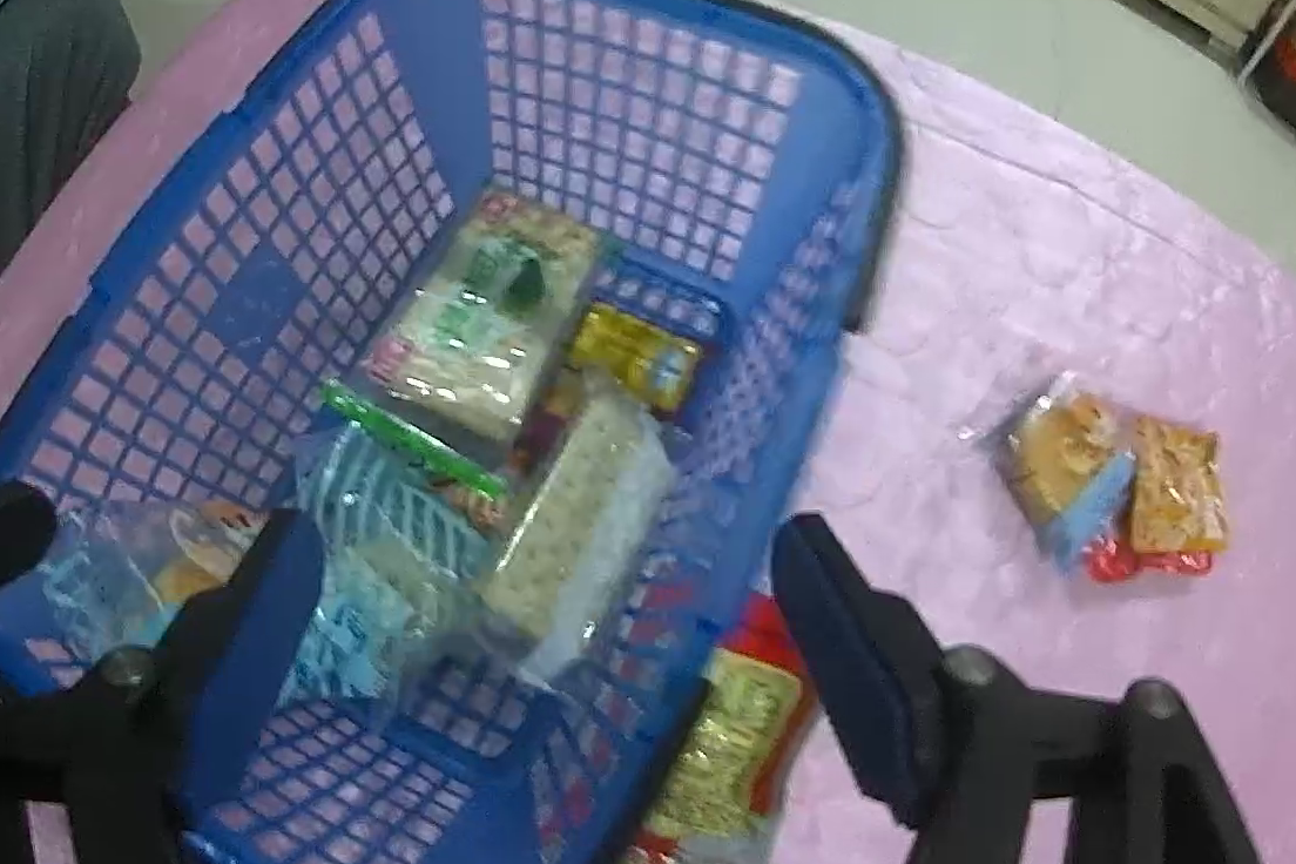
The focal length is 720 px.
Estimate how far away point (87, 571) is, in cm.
14.7
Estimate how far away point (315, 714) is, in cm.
20.1
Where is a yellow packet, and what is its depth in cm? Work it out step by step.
Pixel: (638, 346)
Opposite edges: (575, 336), (690, 384)
Size in the image = √((690 - 575)² + (384 - 336)²) = 125 px
True size ≈ 4.8 cm
Distance from the camera = focal length · true size / size in the image = 720 · 4.8 / 125 = 27.6 cm
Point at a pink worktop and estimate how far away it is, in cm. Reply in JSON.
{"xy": [1070, 283], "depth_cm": 28.4}
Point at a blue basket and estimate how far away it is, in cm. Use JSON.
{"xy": [262, 188], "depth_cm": 20.6}
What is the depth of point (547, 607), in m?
0.20
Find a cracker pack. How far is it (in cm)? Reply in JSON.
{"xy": [491, 311], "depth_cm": 25.8}
